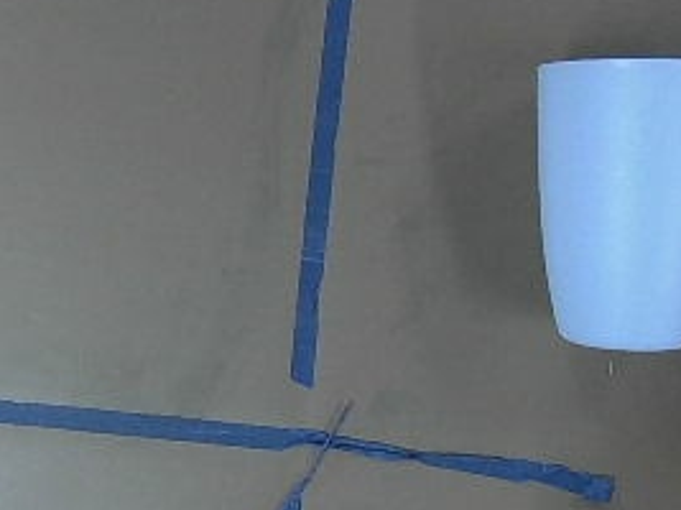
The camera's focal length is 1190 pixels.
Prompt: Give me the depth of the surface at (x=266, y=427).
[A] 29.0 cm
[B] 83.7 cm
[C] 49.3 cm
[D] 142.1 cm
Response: C

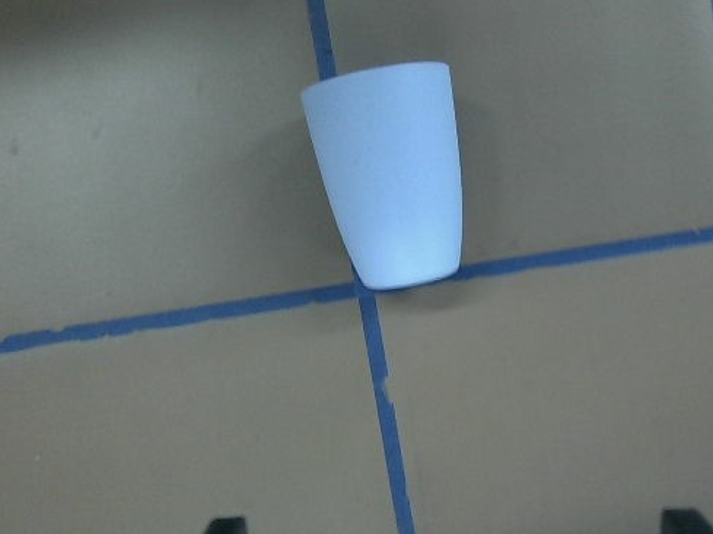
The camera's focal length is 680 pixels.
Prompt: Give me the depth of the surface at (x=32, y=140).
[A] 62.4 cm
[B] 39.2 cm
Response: B

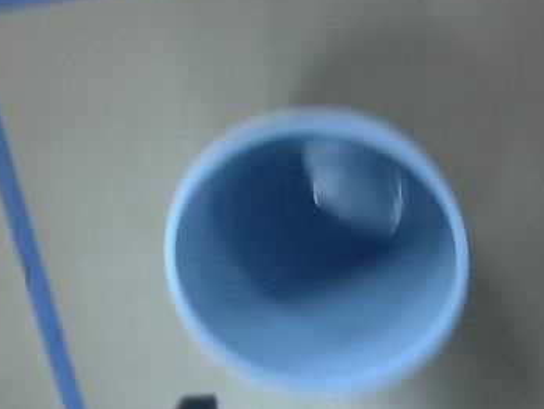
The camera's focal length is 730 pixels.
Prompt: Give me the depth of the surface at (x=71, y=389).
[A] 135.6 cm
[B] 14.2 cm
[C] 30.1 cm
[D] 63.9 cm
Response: C

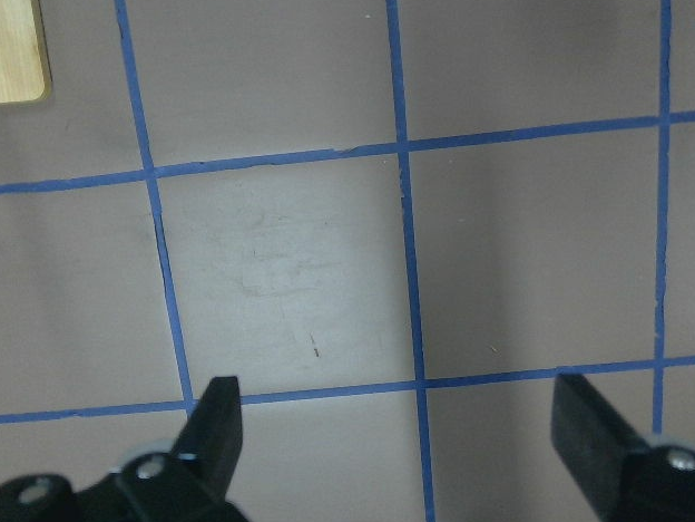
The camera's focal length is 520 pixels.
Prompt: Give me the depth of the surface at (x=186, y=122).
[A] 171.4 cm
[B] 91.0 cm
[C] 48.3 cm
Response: C

